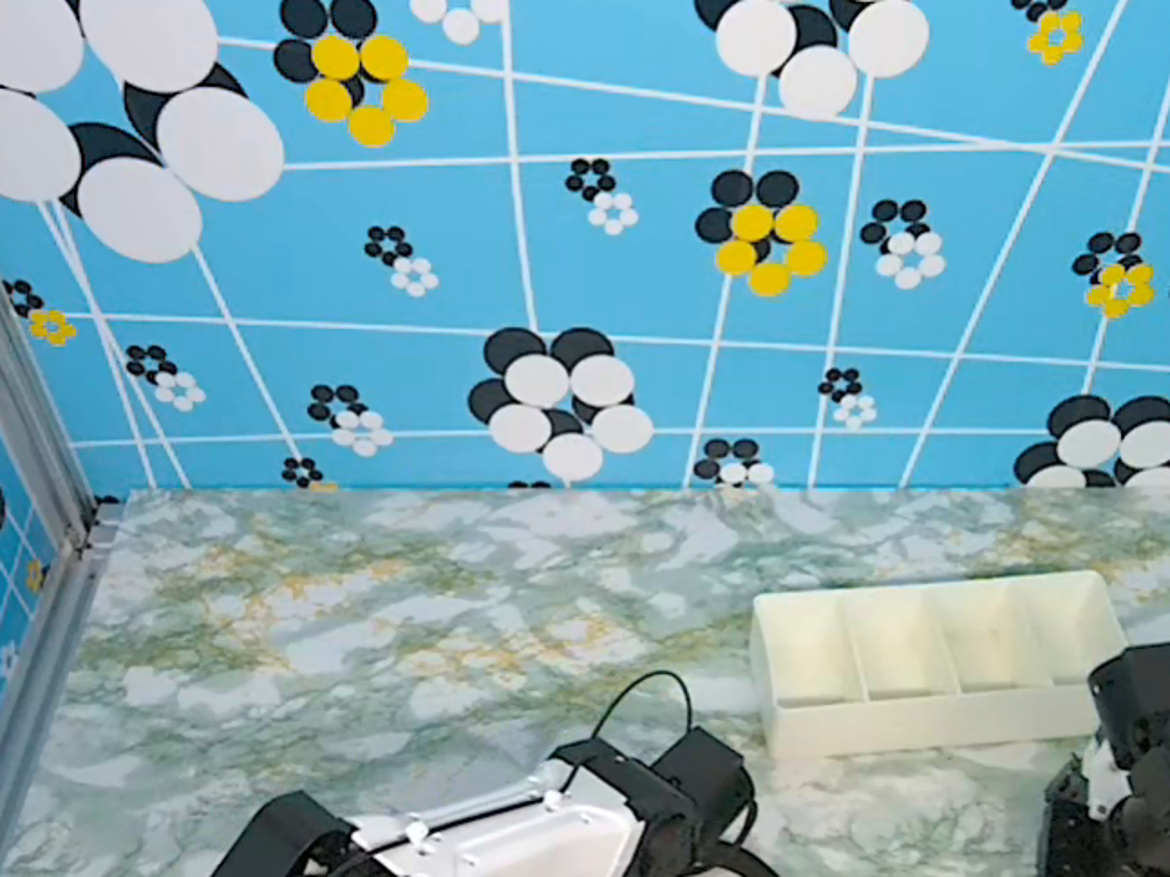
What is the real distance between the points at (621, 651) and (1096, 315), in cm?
48.9
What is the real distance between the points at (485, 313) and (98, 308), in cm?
31.8
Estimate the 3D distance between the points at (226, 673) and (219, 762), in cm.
9.0
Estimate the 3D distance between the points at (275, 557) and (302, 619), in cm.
8.0
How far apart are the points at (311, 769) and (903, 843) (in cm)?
46.6
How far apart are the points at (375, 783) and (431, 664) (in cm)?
12.7
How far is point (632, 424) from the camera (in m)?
1.198
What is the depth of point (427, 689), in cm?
109.8
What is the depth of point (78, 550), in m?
1.241
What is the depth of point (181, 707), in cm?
109.8
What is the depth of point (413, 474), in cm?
126.7
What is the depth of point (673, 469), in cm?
124.3
